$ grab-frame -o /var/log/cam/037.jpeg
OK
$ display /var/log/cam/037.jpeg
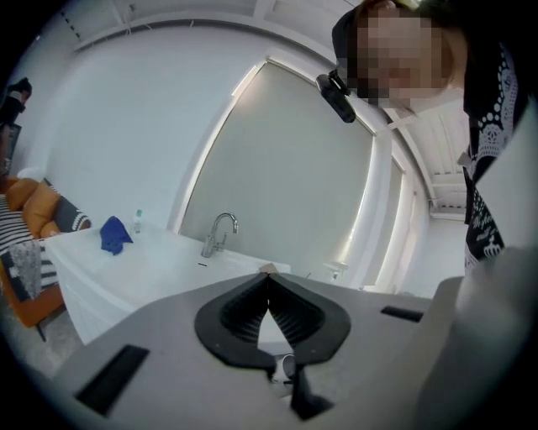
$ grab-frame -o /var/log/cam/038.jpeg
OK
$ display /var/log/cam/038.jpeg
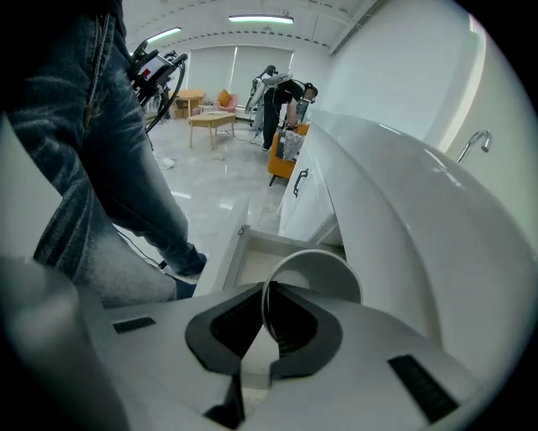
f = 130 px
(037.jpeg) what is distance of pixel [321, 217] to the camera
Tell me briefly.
I'd say 105.9 centimetres.
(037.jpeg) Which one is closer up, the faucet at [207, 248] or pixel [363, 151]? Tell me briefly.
The faucet at [207, 248] is in front.
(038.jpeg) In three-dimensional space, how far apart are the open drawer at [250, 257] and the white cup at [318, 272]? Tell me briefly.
Close to 18.4 centimetres.
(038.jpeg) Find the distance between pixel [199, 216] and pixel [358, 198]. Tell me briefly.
Around 103.3 centimetres.
